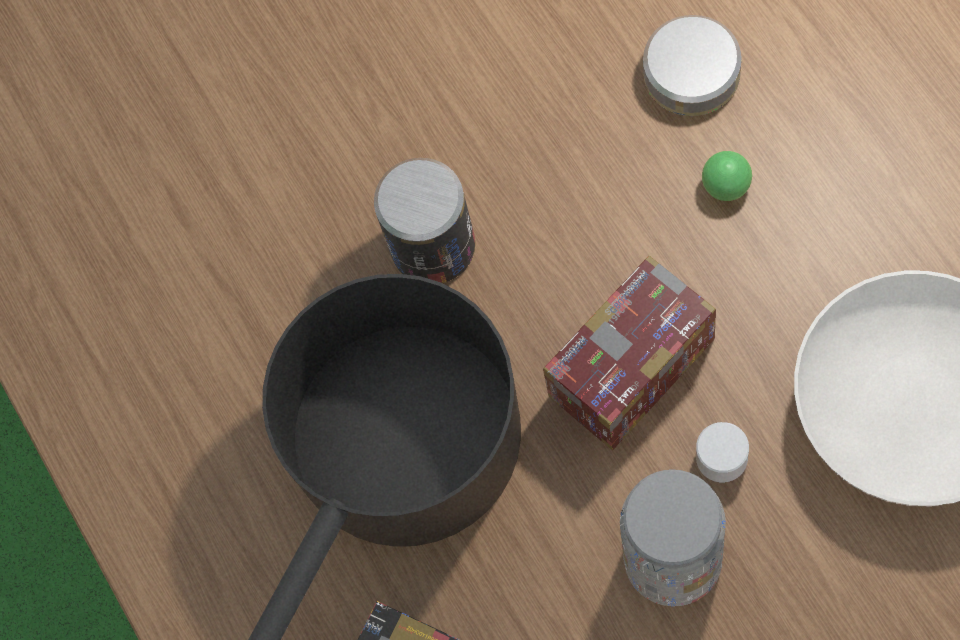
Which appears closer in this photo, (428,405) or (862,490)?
(862,490)

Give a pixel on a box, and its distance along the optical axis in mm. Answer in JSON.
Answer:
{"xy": [630, 352], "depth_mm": 1615}

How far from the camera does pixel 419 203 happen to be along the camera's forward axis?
1639mm

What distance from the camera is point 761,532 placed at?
163.3 centimetres

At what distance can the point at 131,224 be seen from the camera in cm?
177.9

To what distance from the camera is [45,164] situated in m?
1.807

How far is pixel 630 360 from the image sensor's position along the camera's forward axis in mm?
1613

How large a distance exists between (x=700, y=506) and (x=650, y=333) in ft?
0.582

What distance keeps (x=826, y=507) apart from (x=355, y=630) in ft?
1.299

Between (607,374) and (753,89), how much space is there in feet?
1.057

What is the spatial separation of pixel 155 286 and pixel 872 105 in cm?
64.5

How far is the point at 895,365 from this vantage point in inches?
65.58

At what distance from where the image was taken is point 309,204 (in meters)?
1.769

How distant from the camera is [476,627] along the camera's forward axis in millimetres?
1629

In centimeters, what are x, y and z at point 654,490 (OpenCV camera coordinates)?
(13.1, 12.8, 150.7)

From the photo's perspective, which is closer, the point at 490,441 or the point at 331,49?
the point at 490,441

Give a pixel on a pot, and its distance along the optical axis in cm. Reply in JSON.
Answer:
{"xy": [388, 420], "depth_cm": 169.1}

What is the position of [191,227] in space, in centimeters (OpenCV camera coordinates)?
(-25.4, -8.2, 177.2)
